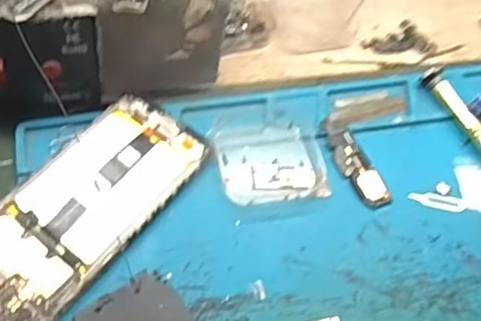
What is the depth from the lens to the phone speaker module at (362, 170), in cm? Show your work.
Opposite edges: (325, 123), (383, 206)
Actual size across the view ~ 6.5 cm
Apparent size = sqrt((383 - 325)**2 + (206 - 123)**2) = 101 px
Focal length ~ 580 px
Depth = focal length * actual size / apparent size = 580 * 6.5 / 101 = 37.3 cm
